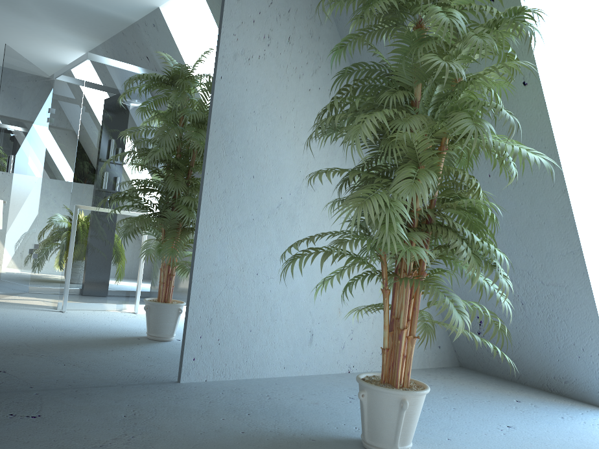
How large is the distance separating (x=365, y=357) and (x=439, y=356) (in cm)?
73

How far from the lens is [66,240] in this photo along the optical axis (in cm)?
249

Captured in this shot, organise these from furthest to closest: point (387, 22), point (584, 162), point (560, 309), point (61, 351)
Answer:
point (560, 309) → point (584, 162) → point (61, 351) → point (387, 22)

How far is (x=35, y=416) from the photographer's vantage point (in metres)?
2.11

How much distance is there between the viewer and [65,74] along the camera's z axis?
246 centimetres

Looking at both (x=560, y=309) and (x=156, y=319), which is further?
(x=560, y=309)

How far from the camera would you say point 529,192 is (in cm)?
298

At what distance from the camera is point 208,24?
286 centimetres

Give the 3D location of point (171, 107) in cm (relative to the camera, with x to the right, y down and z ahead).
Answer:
(-62, -56, 276)

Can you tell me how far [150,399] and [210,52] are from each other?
168 centimetres

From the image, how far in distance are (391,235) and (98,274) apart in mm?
1419

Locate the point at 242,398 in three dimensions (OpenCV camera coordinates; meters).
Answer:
(-0.27, 0.82, 2.68)

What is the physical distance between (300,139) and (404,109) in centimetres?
112

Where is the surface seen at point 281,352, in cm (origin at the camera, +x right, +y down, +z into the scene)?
(-10, 72, 320)

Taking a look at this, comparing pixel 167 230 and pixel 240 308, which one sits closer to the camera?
pixel 167 230

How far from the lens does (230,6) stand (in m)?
2.91

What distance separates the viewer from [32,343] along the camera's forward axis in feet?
7.92

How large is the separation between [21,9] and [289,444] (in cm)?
204

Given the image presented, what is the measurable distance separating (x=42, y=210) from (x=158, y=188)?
54 centimetres

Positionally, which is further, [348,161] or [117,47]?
[348,161]

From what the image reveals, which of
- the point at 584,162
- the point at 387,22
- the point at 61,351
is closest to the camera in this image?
the point at 387,22

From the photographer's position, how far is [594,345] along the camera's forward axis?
126 inches

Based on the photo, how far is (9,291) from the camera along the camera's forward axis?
235 centimetres
